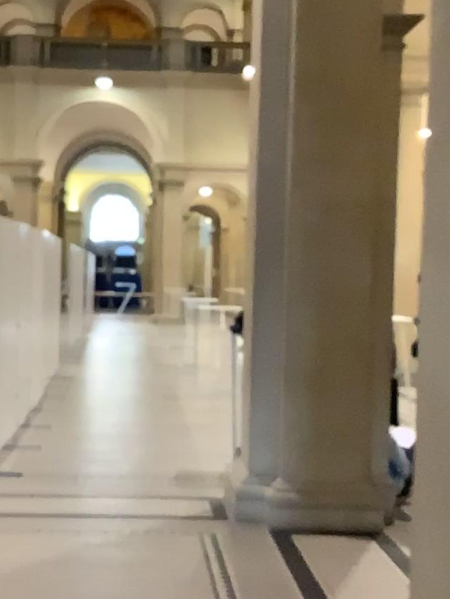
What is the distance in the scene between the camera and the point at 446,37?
2.79 m

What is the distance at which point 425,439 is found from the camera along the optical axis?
2.91m

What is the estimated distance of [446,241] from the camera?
8.82 ft

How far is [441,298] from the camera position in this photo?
276cm
